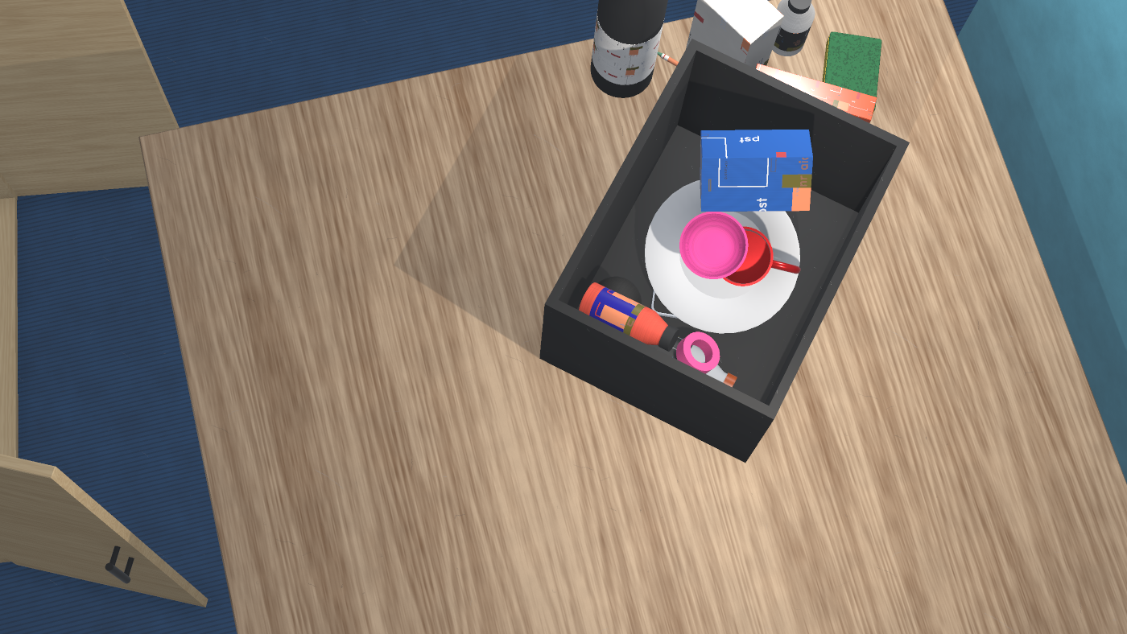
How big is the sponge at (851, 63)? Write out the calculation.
Physical size: about 7.6 cm
Edge pixels: (824, 59), (878, 68)
Size in pixels = sqrt((878 - 824)^2 + (68 - 59)^2) = 55 px
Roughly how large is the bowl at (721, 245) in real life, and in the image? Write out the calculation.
Physical size: about 8.3 cm
Edge pixels: (679, 245), (747, 245)
Size in pixels = 747 - 679 = 68 px
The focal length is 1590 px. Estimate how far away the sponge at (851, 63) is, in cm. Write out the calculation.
Distance = focal length * physical size / size in pixels = 1590 * 7.6 / 55 = 219.7 cm
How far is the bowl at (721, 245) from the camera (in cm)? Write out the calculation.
Distance = focal length * physical size / size in pixels = 1590 * 8.3 / 68 = 194.1 cm
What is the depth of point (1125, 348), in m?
2.260
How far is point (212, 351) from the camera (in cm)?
206.4
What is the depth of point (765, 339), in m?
2.098
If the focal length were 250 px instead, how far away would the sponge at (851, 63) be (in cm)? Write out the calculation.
Distance = focal length * physical size / size in pixels = 250 * 7.6 / 55 = 34.5 cm
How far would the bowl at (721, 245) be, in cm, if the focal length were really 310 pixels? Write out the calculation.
Distance = focal length * physical size / size in pixels = 310 * 8.3 / 68 = 37.8 cm
